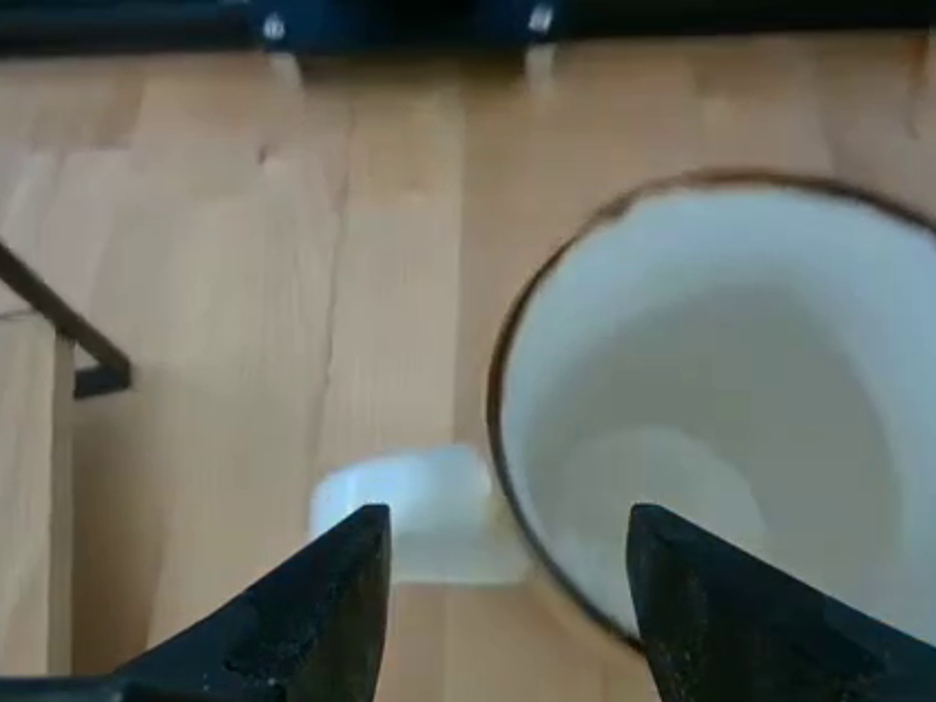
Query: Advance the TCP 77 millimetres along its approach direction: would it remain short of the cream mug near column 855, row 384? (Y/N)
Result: N
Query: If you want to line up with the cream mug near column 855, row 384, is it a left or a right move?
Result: right
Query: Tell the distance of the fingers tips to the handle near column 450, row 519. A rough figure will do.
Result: 2 centimetres
